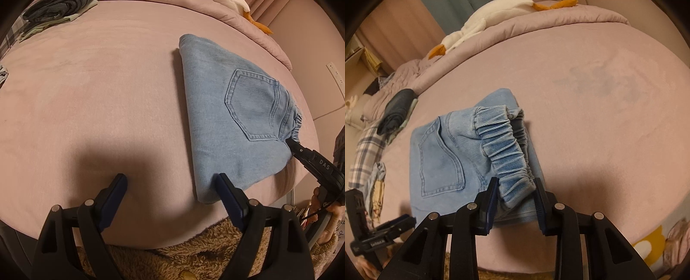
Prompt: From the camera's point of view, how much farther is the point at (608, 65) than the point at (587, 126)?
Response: 3.0 cm

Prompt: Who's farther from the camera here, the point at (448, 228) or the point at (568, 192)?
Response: The point at (568, 192)

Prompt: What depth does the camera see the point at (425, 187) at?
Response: 17.9 cm

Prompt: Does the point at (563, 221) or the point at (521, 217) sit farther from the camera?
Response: The point at (521, 217)

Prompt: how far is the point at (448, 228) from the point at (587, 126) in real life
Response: 16.7 cm

